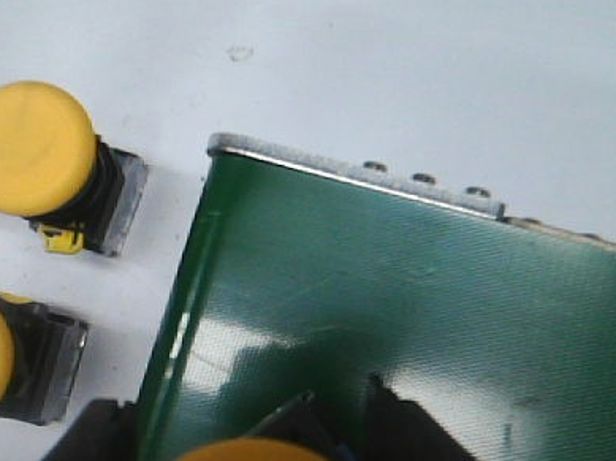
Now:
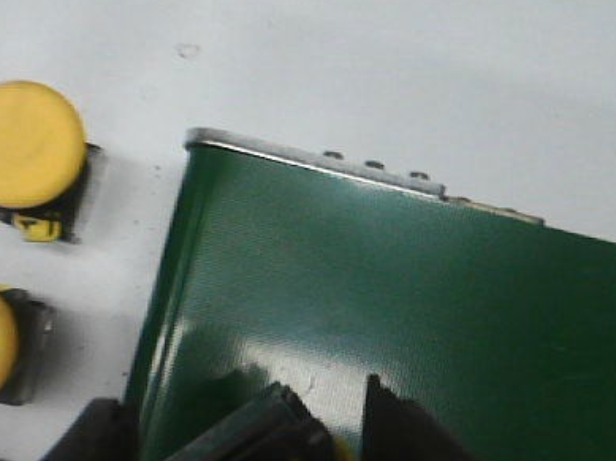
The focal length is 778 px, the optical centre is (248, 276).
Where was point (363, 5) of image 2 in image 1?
[438, 1]
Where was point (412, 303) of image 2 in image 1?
[457, 338]
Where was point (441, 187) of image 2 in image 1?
[500, 206]
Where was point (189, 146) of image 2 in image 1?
[211, 153]
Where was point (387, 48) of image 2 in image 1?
[464, 48]
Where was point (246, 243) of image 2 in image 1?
[265, 260]
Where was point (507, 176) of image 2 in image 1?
[603, 194]
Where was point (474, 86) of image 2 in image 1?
[566, 90]
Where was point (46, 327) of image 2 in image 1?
[79, 343]
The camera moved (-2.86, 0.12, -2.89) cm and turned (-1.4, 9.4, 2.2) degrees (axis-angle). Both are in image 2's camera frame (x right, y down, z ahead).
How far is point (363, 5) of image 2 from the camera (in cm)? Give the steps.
Same point in image 1: (438, 1)
Lens distortion: small
Without the rotation = (438, 1) rotated by (1.4, -9.4, -2.2) degrees = (297, -18)
Parallax in x = 297 − 363 = -66 px
Pixels from centre = 297 − 248 = 49 px
Depth = (focal length × move right − pixels from centre × move ahead) / parallax = (778 × (-2.86) − 49 × (-2.89)) / (-66) = (-2225.08 − (-141.61)) / (-66) = -2083.47 / (-66) = 31.6 cm
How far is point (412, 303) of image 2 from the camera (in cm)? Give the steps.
Same point in image 1: (457, 338)
Lens distortion: small
Without the rotation = (457, 338) rotated by (1.4, -9.4, -2.2) degrees = (326, 312)
Parallax in x = 326 − 412 = -86 px
Pixels from centre = 326 − 248 = 78 px
Depth = (focal length × move right − pixels from centre × move ahead) / parallax = (778 × (-2.86) − 78 × (-2.89)) / (-86) = (-2225.08 − (-225.42)) / (-86) = -1999.66 / (-86) = 23.3 cm
